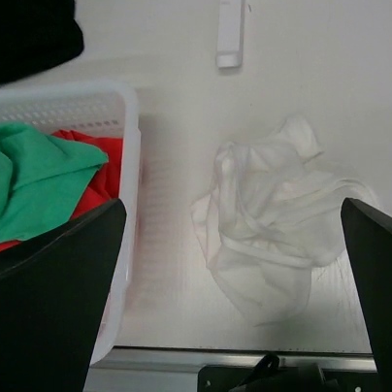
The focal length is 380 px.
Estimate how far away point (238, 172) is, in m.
0.387
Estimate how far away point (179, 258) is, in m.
0.415
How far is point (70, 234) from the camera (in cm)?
10.4
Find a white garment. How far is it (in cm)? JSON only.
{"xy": [282, 208], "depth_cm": 40.9}
